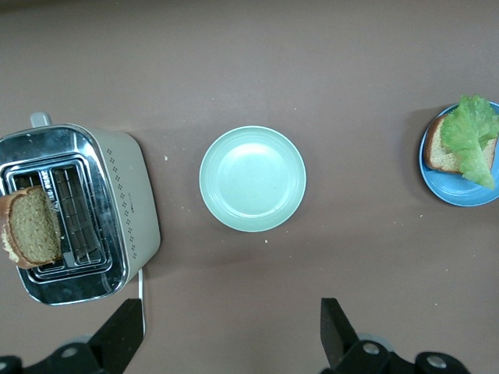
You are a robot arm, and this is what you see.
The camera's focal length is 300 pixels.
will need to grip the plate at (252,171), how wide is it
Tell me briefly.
Measured across, the plate at (252,171) comes to 0.199 m.
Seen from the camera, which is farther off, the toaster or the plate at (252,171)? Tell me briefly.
Depth comparison of the toaster and the plate at (252,171): the farther is the plate.
